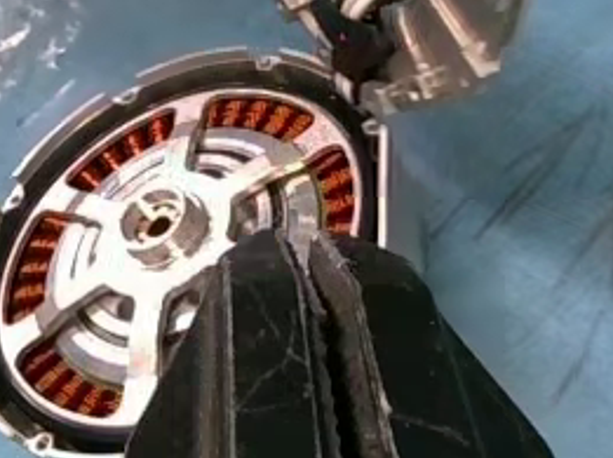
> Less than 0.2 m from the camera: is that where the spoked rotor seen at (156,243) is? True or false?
True.
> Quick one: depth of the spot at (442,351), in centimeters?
7.6 cm.
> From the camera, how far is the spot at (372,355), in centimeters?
7.4 cm.
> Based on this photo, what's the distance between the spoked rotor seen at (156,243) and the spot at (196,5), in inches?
5.1 in.
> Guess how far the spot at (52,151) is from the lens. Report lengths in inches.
7.6 in.
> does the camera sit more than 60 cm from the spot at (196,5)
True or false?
False.
